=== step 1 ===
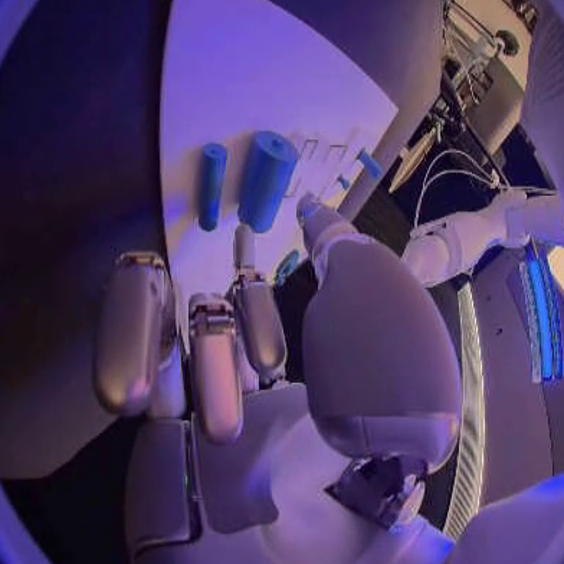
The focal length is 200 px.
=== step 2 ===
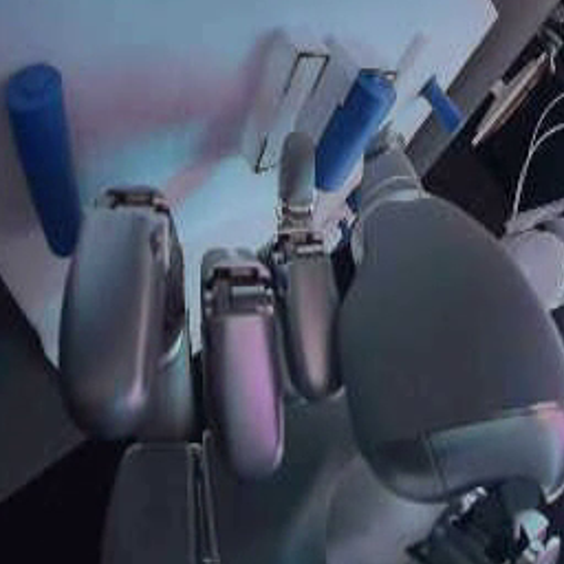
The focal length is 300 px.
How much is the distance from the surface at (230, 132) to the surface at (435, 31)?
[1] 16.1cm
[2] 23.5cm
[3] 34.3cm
1
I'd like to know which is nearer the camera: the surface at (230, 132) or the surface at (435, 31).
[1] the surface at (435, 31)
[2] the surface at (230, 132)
2
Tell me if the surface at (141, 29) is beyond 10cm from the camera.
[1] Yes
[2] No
2
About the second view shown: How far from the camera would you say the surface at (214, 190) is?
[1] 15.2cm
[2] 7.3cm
1
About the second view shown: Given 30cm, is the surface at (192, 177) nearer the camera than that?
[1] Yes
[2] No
1
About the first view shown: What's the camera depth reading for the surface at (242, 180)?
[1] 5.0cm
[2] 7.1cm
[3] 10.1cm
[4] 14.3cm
4
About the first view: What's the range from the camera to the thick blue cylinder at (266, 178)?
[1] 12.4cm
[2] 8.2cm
1
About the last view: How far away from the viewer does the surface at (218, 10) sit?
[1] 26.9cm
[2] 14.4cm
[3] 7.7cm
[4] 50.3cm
3
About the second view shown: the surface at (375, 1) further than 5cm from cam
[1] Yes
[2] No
1
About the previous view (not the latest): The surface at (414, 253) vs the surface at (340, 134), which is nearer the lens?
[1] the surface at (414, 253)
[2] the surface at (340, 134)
2
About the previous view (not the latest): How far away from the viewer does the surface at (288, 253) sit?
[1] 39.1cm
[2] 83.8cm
1
